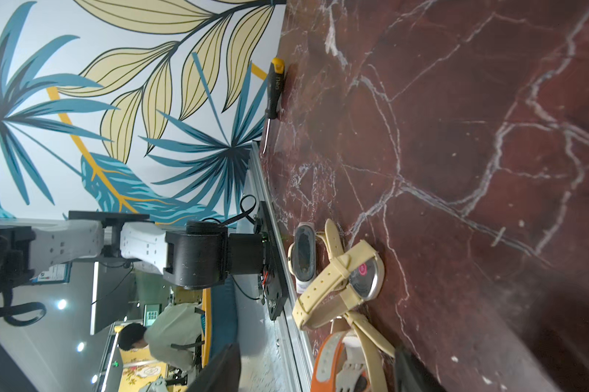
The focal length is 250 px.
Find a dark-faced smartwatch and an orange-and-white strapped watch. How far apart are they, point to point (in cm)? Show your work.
Dark-faced smartwatch: pixel (304, 255), depth: about 21.7 cm
Orange-and-white strapped watch: pixel (328, 376), depth: about 13.7 cm
Gap across the image: about 5.4 cm
Depth gap = 21.7 - 13.7 = 8.0 cm
Straight-line distance = sqrt(gap across the image^2 + depth gap^2) = sqrt(5.4^2 + 8.0^2) = 9.7 cm
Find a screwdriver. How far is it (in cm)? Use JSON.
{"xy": [274, 87], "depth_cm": 39.4}
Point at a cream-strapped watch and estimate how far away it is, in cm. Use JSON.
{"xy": [362, 274], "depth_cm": 18.1}
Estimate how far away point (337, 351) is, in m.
0.150
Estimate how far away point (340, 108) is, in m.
0.237
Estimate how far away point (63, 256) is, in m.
0.347
